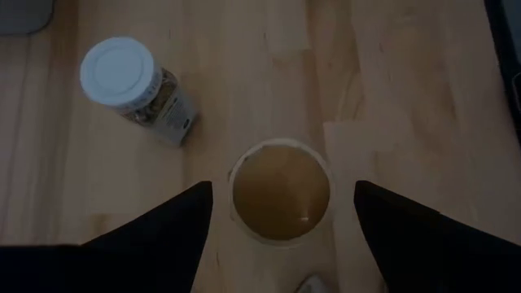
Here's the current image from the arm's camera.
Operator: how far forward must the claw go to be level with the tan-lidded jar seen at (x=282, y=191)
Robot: ~2.6 centimeters
